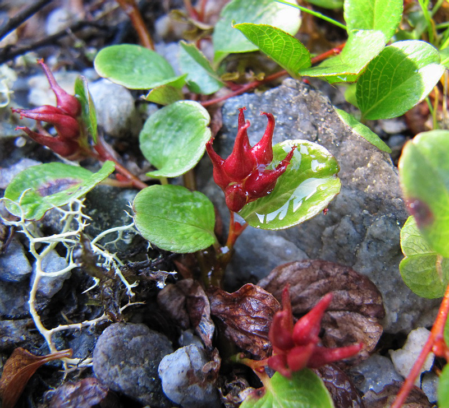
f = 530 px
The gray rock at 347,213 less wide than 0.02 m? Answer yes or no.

No

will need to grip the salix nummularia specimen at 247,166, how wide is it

0.016 m

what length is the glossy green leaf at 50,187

0.020 m

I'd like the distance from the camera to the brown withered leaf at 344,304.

0.088 m

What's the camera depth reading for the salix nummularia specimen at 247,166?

0.079 m

